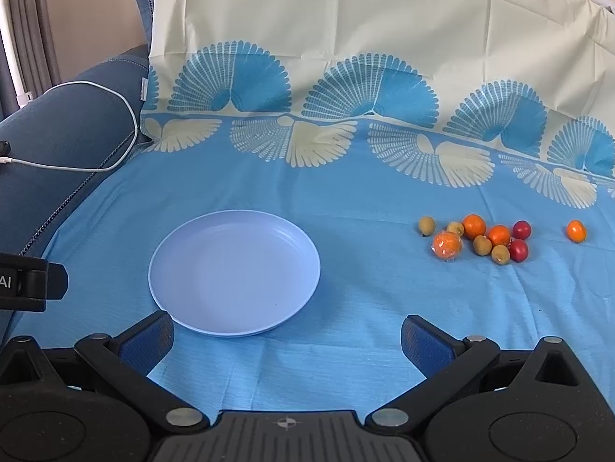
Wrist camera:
Is the width of the plate seen at [234, 273] over 0.3 m?
Nope

What horizontal direction, left or right, takes the plate seen at [234, 273] to the cloth seen at [339, 201] in this picture?
Right

Is the cloth seen at [339, 201] located up or down from the plate seen at [234, 273], as seen in the picture?
Up

